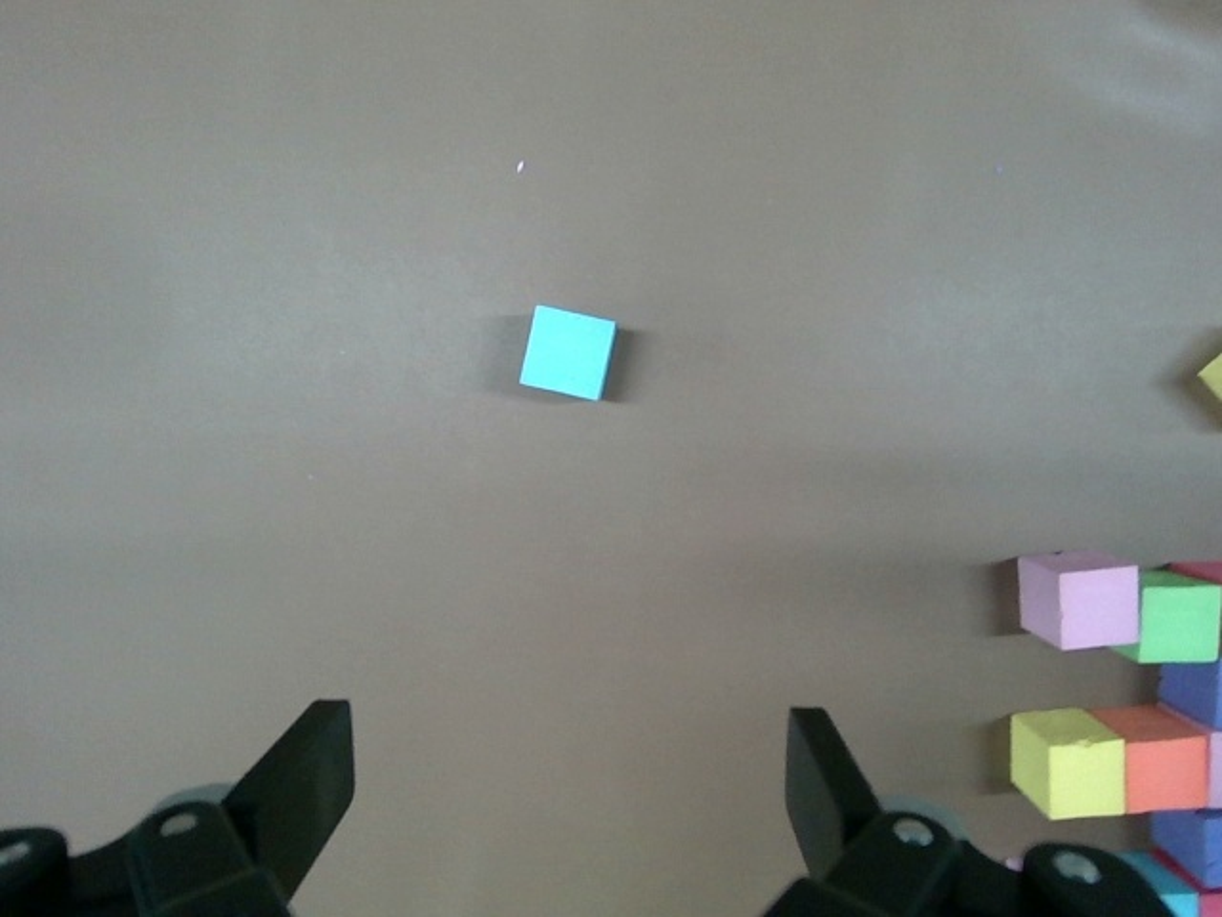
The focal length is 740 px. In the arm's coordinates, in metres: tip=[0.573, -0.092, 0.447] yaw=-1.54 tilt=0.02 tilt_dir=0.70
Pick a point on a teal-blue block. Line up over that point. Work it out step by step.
Teal-blue block: at (566, 362)
Spot straight below the gripper: (610, 500)
Offset right in the picture ≈ -0.030 m
Offset up in the picture ≈ 0.110 m
Picture right, in the arm's axes = (cos(yaw), sin(yaw)) = (cos(-1.54), sin(-1.54)) = (0.031, -1.000)
Picture up, in the arm's axes = (-sin(yaw), cos(yaw)) = (1.000, 0.031)
Move = offset right × picture right + offset up × picture up = -0.030 × (0.031, -1.000) + 0.110 × (1.000, 0.031) = (0.109, 0.033) m
Target = tip + move = (0.573, -0.092) + (0.109, 0.033) = (0.682, -0.059) m
Length of the move = √(0.109² + 0.033²) = 0.114 m
Lined up before moving (within 0.02 m)? 0.114 ≥ 0.02, so no
